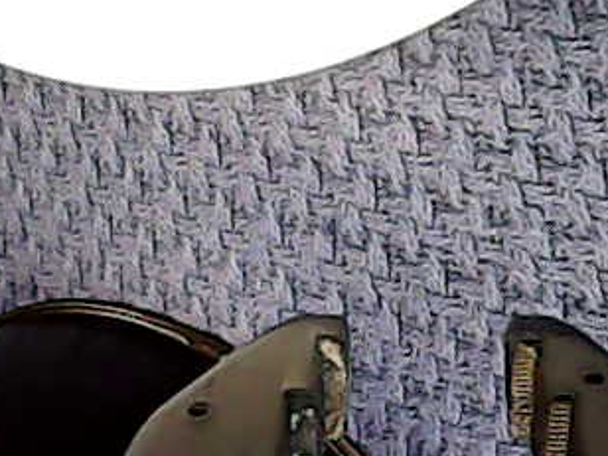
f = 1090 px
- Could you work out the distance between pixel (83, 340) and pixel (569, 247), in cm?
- 9.5 cm
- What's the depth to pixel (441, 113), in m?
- 0.164 m
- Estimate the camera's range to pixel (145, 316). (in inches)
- 8.4 in
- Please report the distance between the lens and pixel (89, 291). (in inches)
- 8.5 in
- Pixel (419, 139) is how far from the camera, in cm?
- 16.8 cm
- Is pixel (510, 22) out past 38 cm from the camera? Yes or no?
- No
